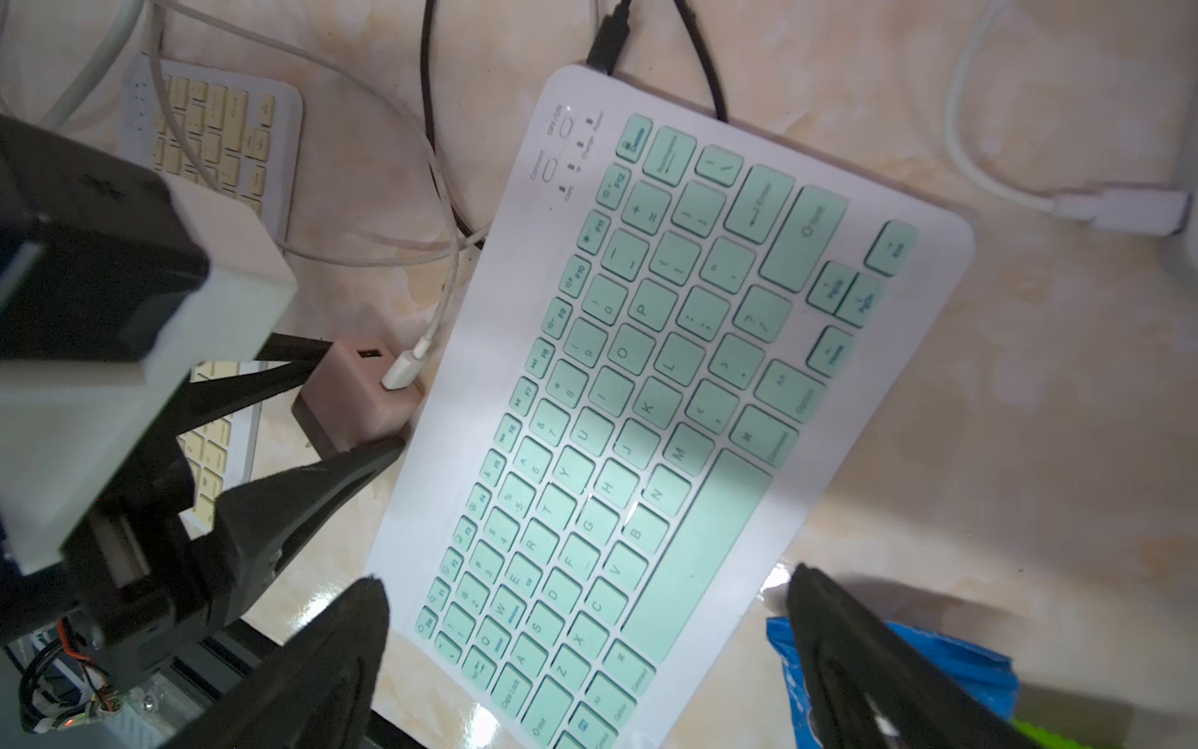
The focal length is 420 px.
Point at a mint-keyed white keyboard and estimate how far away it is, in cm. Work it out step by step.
Position in the image: (680, 388)
Endpoints: (443, 362), (810, 508)
Size in the image = sqrt((810 - 443)^2 + (508 - 362)^2) = 395 px
Actual size: about 15.4 cm
Depth = focal length * actual size / size in the image = 420 * 15.4 / 395 = 16.4 cm
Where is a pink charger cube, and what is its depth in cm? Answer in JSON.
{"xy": [362, 396], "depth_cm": 18.1}
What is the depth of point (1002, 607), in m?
0.13
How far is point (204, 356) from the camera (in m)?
0.10
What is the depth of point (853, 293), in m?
0.13
